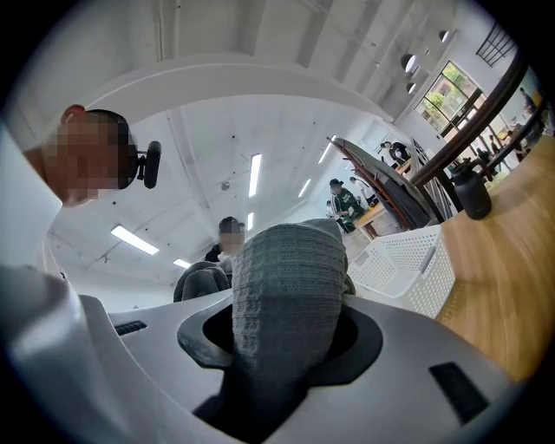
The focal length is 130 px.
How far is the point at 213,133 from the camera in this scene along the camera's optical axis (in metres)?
1.959

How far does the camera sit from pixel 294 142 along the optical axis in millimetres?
3789

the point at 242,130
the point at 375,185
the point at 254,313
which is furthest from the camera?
the point at 242,130

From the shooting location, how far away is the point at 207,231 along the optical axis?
3846 mm

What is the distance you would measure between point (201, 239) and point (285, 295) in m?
4.534

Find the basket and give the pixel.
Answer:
(408,265)

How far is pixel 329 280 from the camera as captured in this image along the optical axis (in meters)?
0.070

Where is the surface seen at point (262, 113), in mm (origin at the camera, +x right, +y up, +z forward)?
(-335, 2356, 2292)

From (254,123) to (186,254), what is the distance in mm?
4247

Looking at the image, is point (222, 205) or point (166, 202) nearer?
point (166, 202)

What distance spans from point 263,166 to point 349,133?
3683 millimetres

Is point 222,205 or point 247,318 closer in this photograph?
point 247,318

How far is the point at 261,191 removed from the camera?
14.833ft

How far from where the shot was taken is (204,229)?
3630mm

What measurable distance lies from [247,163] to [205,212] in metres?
1.703

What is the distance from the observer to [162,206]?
209.5cm

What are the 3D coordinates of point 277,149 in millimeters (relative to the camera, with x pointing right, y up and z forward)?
(-5, 2185, 3547)

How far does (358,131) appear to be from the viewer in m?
3.780
